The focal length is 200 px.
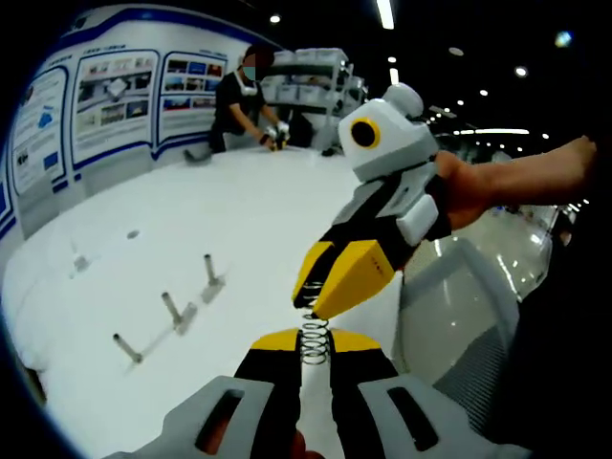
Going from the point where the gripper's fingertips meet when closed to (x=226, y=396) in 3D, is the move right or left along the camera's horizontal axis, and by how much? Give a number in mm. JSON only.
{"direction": "left", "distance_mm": 30}

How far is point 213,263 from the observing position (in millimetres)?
349

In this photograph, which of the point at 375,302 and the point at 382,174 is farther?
the point at 375,302

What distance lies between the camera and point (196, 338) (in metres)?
0.216

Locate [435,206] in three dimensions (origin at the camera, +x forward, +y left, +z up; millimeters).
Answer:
(110, -80, 18)

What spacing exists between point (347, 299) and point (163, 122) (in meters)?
2.436

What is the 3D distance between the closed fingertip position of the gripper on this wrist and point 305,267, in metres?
0.040

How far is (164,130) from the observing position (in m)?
1.570

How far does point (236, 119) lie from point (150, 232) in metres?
1.194

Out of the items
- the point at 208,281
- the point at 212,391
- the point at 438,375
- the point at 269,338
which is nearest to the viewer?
the point at 212,391

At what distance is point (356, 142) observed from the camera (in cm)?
15.2

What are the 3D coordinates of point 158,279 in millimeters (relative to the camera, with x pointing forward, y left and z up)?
(281, 268, -81)

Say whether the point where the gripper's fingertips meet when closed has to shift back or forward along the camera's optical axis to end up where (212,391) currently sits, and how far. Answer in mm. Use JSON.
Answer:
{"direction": "back", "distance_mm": 70}

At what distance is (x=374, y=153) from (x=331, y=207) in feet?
1.594

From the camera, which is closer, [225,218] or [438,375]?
[438,375]

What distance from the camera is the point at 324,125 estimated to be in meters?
2.215

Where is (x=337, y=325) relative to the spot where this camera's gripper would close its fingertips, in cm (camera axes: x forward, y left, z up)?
(16.0, -3.8, -7.6)

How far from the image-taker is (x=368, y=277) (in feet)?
0.328

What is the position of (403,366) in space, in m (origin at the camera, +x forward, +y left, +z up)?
(0.222, -0.134, -0.189)

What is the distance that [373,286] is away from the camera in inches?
4.01

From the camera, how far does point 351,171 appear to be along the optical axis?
116.6 cm

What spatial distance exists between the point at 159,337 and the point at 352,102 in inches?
141.52

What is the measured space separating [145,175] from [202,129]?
5.691ft

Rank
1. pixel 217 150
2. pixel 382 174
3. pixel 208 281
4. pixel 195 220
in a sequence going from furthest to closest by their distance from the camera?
pixel 217 150, pixel 195 220, pixel 208 281, pixel 382 174

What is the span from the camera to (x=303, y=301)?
0.374 ft

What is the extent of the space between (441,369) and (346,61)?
9.640 ft

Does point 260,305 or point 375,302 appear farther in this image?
point 375,302
